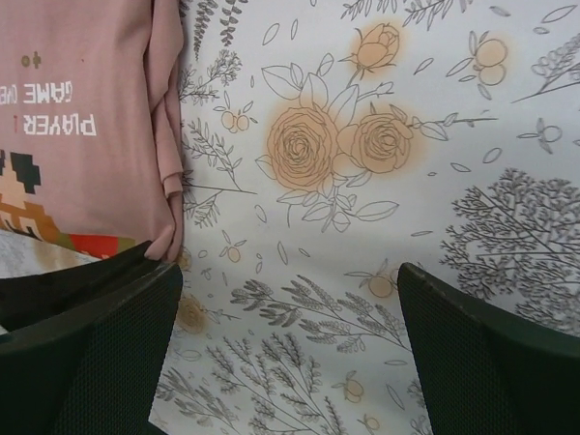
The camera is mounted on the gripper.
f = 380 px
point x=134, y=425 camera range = 10.6 centimeters
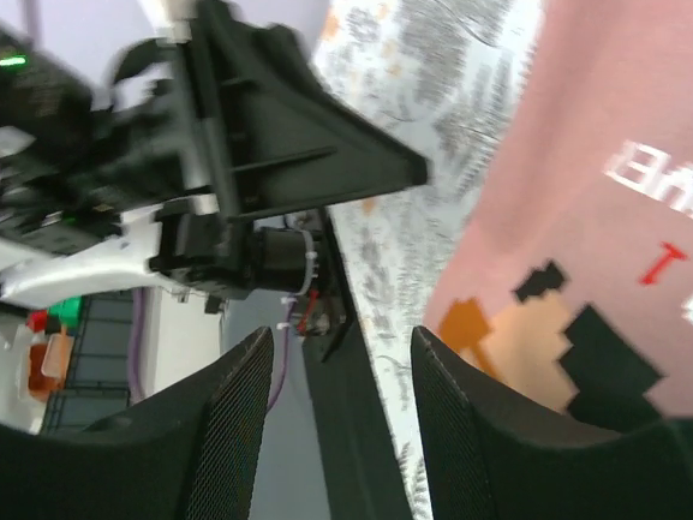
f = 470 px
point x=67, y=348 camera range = 240.6 centimeters
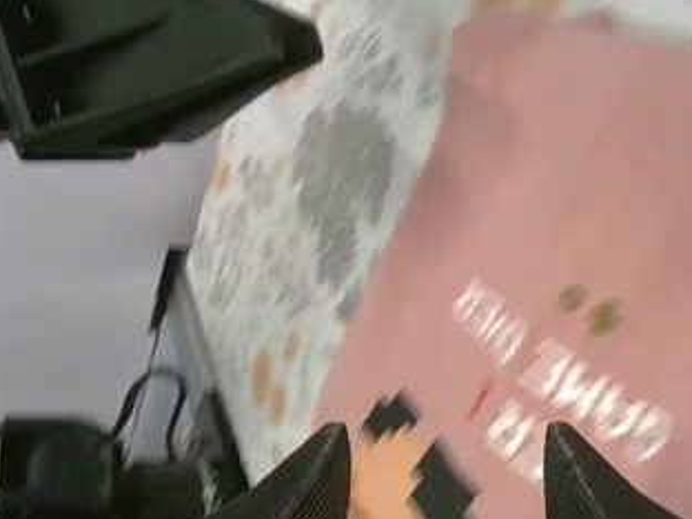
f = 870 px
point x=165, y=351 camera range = 84.7 centimeters
